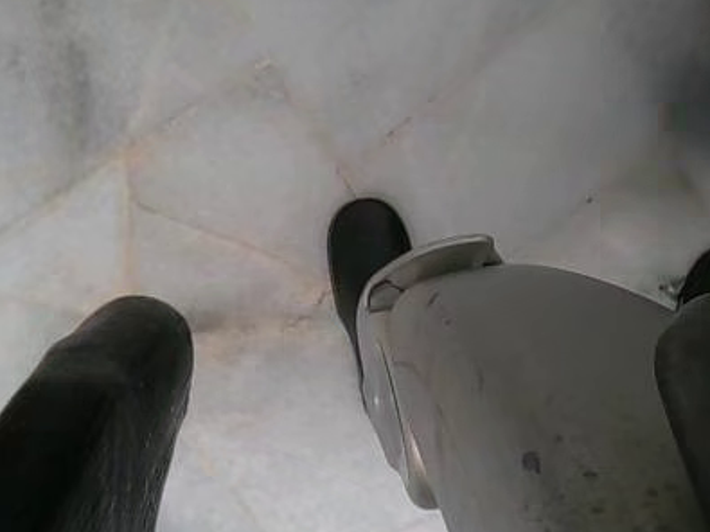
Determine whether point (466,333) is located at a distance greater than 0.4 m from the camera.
No.
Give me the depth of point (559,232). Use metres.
0.607 m.
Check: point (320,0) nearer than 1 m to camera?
Yes.
